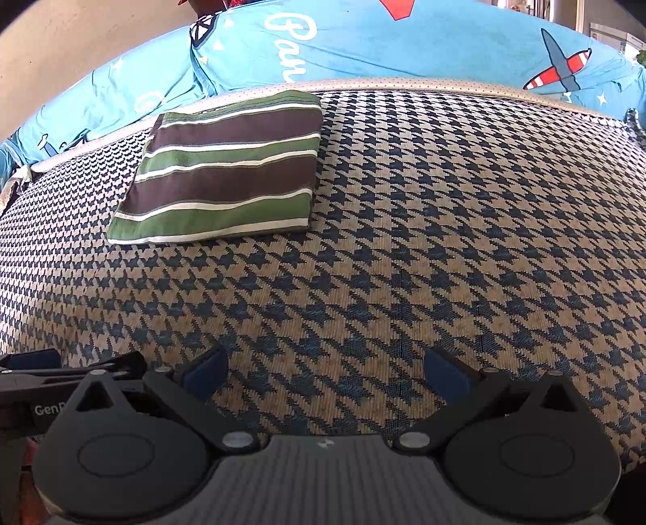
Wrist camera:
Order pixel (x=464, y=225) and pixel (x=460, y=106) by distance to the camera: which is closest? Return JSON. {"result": "pixel (x=464, y=225)"}
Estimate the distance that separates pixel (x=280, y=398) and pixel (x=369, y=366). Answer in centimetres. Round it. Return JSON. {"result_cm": 5}
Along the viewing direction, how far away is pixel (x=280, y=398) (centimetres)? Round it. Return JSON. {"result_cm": 14}
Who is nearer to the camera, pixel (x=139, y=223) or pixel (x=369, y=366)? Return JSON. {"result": "pixel (x=369, y=366)"}
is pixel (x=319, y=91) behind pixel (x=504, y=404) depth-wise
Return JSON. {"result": true}
